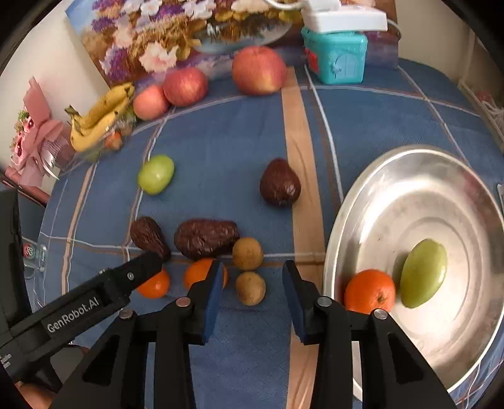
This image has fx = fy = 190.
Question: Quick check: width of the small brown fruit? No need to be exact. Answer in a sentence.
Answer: I'd put it at 0.02 m.

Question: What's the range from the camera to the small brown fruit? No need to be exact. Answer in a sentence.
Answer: I'd say 0.14 m.

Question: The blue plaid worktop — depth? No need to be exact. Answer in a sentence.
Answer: That's 0.22 m.

